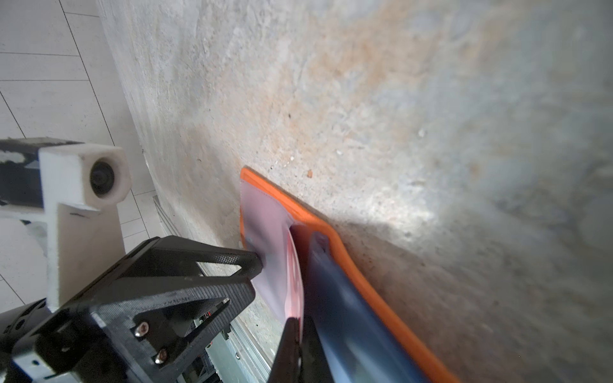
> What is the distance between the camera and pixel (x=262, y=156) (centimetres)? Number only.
11.9
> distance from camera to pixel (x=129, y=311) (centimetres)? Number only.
11.1
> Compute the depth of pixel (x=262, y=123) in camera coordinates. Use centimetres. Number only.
11.0
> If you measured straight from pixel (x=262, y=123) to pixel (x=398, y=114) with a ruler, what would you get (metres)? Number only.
0.069
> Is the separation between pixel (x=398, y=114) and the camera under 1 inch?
Nope.
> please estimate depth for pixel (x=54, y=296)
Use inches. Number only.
4.6
